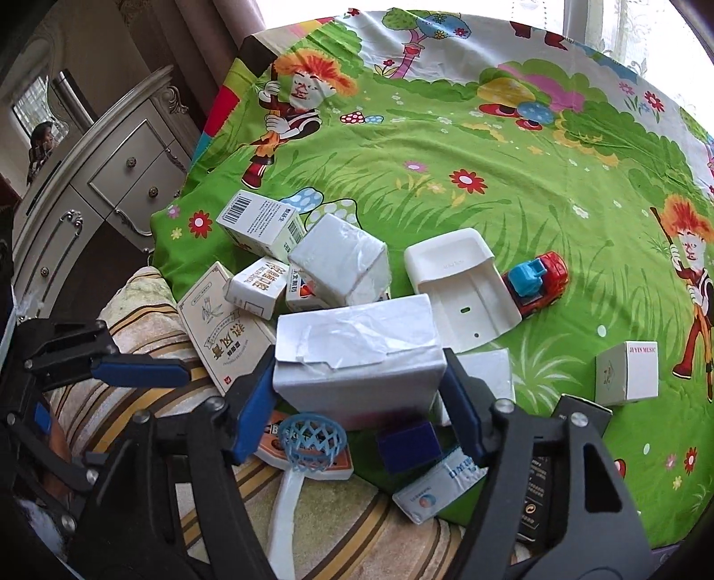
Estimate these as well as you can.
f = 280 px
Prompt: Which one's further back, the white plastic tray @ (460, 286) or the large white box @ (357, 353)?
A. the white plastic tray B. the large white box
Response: A

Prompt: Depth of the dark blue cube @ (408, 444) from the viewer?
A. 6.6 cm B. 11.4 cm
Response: B

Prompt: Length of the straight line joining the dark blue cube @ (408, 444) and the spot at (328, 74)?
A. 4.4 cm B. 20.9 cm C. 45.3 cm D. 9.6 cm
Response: C

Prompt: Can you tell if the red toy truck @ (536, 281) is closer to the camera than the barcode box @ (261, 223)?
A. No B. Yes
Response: B

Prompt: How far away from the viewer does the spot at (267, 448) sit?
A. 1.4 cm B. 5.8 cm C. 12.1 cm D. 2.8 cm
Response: C

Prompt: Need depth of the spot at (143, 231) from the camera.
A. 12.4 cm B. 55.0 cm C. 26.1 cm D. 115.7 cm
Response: B

